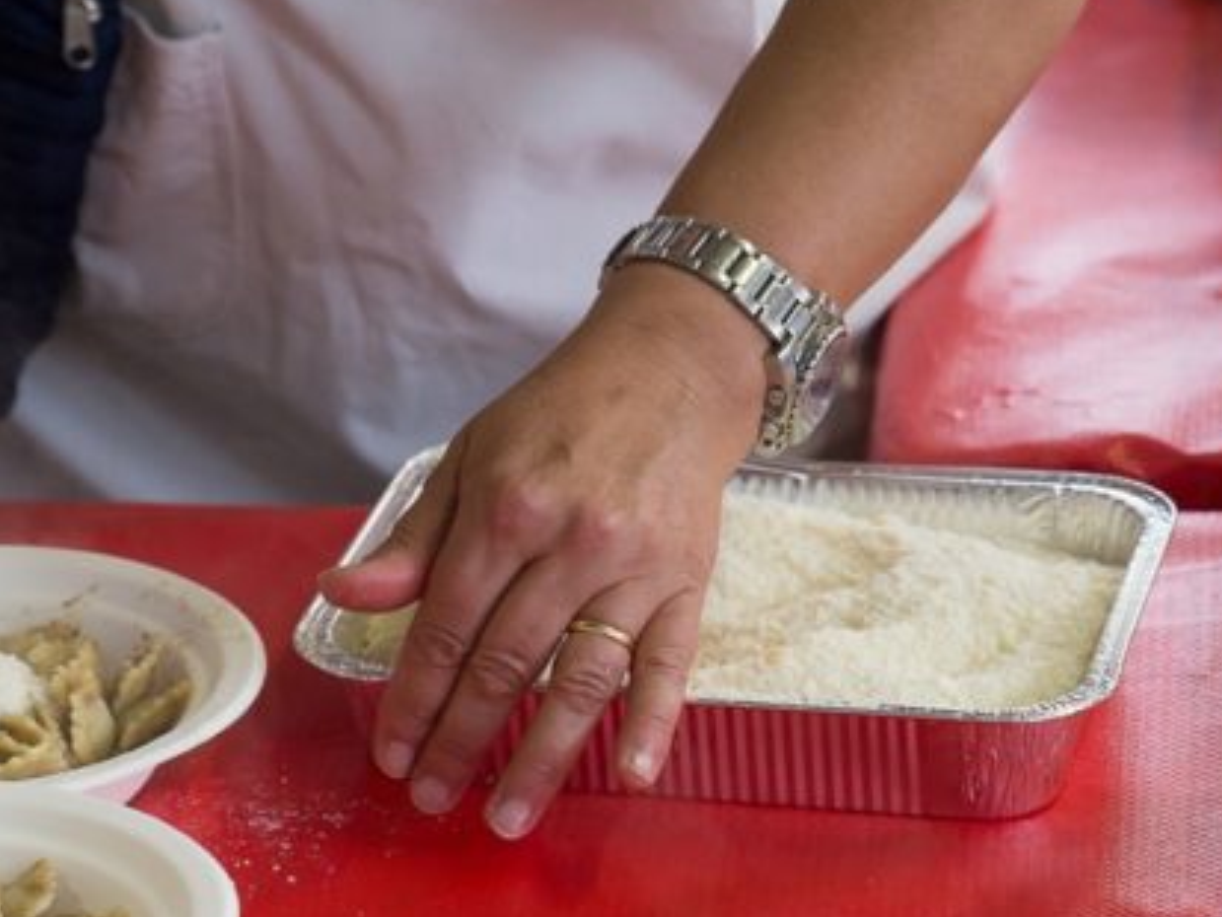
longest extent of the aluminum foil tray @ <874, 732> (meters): 0.2
